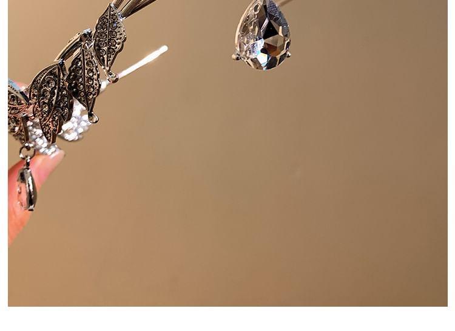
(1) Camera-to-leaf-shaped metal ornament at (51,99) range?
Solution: 0.175 m
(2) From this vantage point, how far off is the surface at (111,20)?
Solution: 0.162 m
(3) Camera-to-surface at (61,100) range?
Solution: 0.174 m
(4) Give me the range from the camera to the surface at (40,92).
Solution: 0.175 m
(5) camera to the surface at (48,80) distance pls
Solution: 0.174 m
